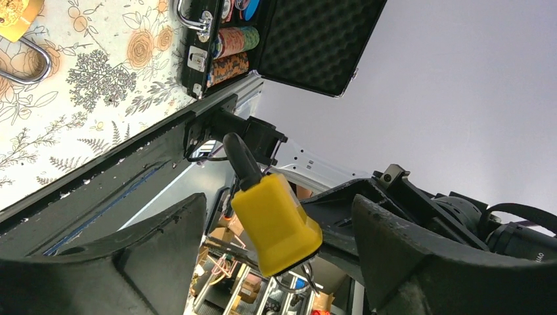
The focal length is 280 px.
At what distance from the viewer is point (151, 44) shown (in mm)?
314

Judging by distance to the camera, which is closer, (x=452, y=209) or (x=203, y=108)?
(x=452, y=209)

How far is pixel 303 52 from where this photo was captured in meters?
0.58

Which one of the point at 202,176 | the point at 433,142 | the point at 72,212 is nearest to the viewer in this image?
the point at 72,212

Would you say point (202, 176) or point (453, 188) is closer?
point (202, 176)

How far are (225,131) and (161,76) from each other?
7.89 inches

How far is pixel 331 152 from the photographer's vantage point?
0.89 meters

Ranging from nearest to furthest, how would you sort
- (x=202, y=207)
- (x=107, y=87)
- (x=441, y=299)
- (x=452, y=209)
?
(x=441, y=299) < (x=202, y=207) < (x=452, y=209) < (x=107, y=87)

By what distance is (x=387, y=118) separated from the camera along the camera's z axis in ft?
2.58

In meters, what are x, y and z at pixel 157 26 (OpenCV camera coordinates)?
(-0.136, -0.148, 0.310)

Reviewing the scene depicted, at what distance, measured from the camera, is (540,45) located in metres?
0.61

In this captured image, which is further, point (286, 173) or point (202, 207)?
point (286, 173)

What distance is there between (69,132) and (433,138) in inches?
31.89

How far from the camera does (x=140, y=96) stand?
1.099 ft

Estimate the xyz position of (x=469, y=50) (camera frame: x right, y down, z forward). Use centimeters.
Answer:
(44.7, -25.9, 65.6)

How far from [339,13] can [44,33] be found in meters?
0.49

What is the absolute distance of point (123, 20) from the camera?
0.26 meters

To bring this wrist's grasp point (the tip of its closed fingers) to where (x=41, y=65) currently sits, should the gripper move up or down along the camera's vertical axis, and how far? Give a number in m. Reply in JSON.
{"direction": "up", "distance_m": 0.090}

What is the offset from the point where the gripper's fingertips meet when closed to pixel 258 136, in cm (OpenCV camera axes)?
(-3.7, -6.4, 37.3)

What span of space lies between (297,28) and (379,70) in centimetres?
28.9

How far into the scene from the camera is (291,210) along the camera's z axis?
0.12 meters

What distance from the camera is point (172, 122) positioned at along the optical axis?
1.423ft

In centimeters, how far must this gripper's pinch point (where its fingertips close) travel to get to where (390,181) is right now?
10.1

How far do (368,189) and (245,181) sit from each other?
111 millimetres

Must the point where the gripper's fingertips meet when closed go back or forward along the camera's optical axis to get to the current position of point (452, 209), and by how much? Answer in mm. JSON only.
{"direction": "forward", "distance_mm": 80}

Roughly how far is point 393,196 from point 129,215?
379 millimetres

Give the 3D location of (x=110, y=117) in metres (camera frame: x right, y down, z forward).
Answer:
(-0.182, -0.047, 0.300)
